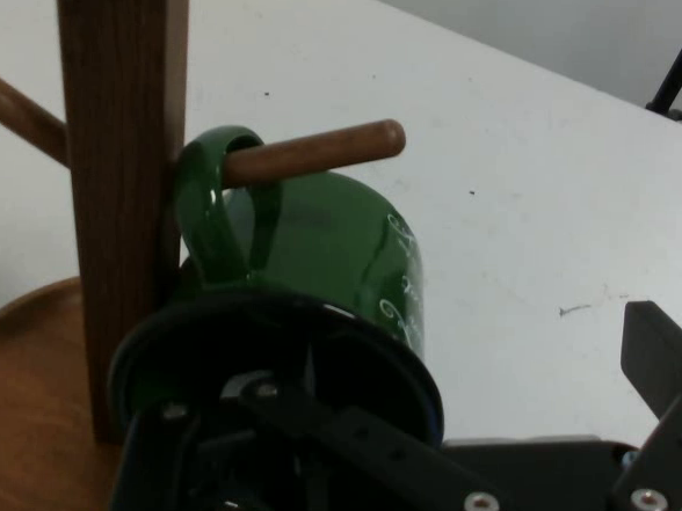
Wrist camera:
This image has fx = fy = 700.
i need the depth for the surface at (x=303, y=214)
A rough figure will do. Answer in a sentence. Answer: In camera coordinates, the surface at (x=303, y=214) has a depth of 8 inches.
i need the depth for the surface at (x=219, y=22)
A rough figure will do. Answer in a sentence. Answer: In camera coordinates, the surface at (x=219, y=22) has a depth of 20 inches.
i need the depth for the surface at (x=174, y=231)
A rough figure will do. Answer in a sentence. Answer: In camera coordinates, the surface at (x=174, y=231) has a depth of 8 inches.
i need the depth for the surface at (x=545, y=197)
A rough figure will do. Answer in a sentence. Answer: In camera coordinates, the surface at (x=545, y=197) has a depth of 17 inches.
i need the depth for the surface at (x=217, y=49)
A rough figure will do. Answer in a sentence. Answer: In camera coordinates, the surface at (x=217, y=49) has a depth of 19 inches.
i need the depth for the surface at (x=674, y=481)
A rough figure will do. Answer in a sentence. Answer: In camera coordinates, the surface at (x=674, y=481) has a depth of 4 inches.
